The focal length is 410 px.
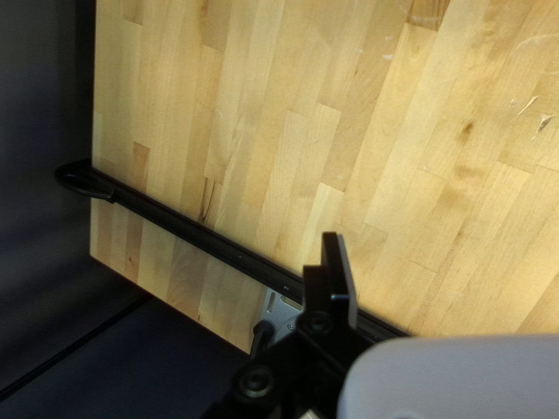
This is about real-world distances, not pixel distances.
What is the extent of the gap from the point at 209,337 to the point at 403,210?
0.747m

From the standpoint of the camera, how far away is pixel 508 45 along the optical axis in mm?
310

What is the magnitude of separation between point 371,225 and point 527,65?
0.187 meters

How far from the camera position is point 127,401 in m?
0.820

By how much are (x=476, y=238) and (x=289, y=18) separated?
0.266m

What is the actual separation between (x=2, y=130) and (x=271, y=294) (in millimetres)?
466

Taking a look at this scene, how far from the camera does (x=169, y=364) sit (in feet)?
2.997

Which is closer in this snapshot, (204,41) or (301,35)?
(301,35)

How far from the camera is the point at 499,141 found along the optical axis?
0.333 m

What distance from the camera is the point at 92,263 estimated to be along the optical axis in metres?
0.852

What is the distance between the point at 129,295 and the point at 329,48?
0.825 metres

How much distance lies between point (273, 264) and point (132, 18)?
0.324 m

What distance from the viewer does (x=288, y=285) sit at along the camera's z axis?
457mm

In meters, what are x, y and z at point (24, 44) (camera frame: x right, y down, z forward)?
(-0.361, -0.234, 0.591)

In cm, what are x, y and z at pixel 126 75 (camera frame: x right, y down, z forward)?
(-18.6, -16.3, 50.4)

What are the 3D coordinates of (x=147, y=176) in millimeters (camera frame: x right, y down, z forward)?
(-173, -43, 540)

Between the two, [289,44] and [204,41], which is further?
[204,41]

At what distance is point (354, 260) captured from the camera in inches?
16.97

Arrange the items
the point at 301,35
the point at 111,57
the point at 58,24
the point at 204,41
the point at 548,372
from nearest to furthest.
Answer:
the point at 548,372
the point at 301,35
the point at 204,41
the point at 111,57
the point at 58,24

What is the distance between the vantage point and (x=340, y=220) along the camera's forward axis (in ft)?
1.392

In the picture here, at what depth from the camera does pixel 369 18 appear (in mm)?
352

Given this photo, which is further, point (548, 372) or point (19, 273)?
point (19, 273)

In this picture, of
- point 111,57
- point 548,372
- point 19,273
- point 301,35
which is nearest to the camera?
point 548,372
